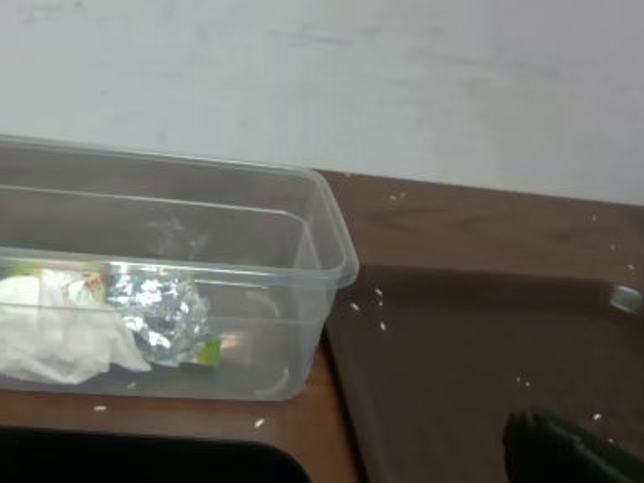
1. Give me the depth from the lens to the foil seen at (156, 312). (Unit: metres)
0.264 metres
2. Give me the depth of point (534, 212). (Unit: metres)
0.637 metres
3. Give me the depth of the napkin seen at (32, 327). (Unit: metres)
0.259 metres
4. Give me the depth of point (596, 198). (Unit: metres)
0.707 metres
